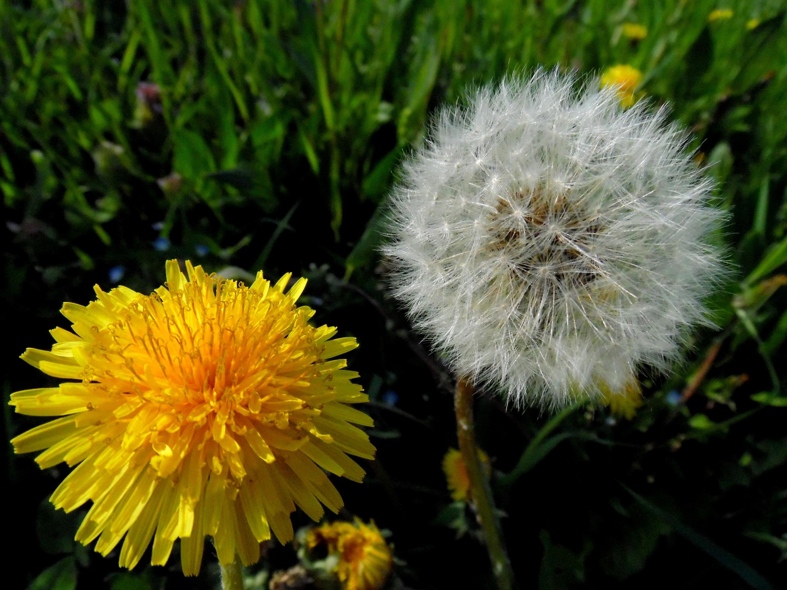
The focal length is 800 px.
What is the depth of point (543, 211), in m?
0.10
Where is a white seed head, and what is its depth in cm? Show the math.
Location: (554, 239)
Edge pixels: (417, 152), (688, 326)
Span in pixels = √((688 - 417)² + (326 - 152)²) = 322 px
Real span ≈ 4.2 cm
Depth = focal length · real span / span in pixels = 800 · 4.2 / 322 = 10.4 cm
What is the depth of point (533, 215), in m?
0.10
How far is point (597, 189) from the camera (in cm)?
10.5
